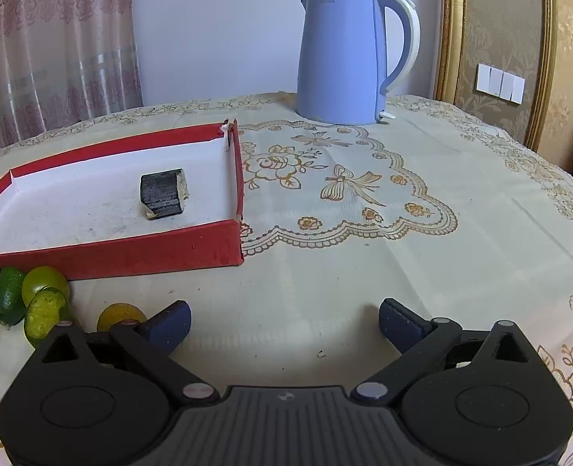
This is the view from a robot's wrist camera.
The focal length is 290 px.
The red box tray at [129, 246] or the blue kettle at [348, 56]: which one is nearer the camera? the red box tray
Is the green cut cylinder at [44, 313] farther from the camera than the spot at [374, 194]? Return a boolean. false
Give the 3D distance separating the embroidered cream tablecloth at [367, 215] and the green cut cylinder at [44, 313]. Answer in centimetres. approx. 23 centimetres
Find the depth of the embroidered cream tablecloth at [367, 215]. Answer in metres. approx. 0.23 metres
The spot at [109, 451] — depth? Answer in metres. approx. 0.03 metres
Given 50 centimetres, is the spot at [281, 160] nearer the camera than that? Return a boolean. true
